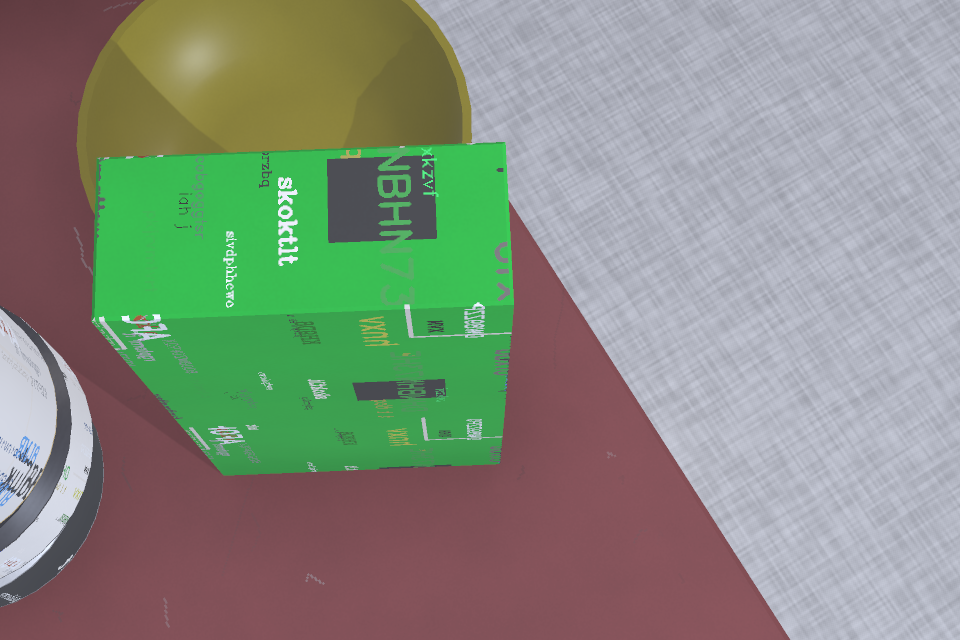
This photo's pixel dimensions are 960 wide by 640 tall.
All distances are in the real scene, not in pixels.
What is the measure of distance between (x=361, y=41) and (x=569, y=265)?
3.252 feet

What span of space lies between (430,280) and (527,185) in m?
1.213

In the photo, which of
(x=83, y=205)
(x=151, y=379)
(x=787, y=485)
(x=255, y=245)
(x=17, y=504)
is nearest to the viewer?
(x=255, y=245)

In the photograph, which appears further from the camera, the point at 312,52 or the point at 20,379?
the point at 312,52

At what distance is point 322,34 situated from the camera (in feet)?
1.731

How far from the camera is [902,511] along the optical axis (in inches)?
56.59

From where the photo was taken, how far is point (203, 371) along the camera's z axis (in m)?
0.367

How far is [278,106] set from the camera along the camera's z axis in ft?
1.735

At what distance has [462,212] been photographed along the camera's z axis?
330mm

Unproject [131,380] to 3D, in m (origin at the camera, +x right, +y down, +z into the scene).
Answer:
(-0.117, 0.020, 0.505)

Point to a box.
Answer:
(314,301)

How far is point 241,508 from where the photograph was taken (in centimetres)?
49.3

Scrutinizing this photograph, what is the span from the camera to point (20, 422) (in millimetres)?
393

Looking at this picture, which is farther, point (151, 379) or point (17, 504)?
point (17, 504)

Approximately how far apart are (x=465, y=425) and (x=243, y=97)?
6.42 inches

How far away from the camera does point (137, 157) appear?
1.096 feet

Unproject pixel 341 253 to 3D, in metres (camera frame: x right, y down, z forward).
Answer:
(-0.030, -0.014, 0.328)

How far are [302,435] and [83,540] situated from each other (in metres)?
0.094
